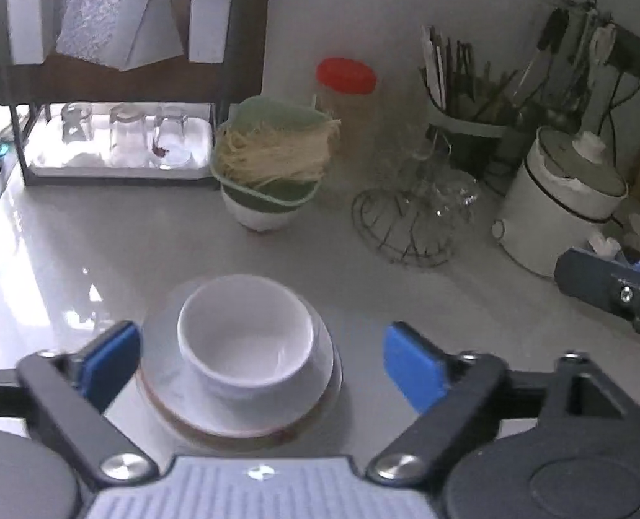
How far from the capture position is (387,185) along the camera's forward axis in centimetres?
67.7

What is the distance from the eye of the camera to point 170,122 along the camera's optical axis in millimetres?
625

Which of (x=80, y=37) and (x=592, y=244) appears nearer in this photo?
(x=80, y=37)

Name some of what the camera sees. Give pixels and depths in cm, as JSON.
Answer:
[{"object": "utensil holder", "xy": [467, 129], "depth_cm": 69.8}, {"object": "white pot", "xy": [562, 204], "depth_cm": 59.6}, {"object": "grey counter", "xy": [79, 266], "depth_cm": 49.9}, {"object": "white bowl", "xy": [246, 337], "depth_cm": 45.3}]

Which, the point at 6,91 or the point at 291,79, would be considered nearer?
the point at 6,91

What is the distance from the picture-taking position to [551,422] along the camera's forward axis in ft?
0.230

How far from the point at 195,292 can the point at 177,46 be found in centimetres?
30.7

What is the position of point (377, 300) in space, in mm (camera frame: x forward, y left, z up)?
(580, -73, -51)

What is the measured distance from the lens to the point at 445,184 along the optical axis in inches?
22.37

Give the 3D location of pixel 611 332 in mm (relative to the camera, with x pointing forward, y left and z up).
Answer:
(639, -472, -125)

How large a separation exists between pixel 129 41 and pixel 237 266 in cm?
30.4

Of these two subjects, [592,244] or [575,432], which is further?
[592,244]

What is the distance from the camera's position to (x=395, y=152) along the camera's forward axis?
2.100ft

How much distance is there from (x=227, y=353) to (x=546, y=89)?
0.690 metres

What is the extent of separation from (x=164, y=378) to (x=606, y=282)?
36.9 centimetres

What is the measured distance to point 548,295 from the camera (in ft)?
2.173

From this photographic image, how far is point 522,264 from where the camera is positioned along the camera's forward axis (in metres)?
0.688

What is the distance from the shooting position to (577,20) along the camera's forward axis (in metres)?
0.622
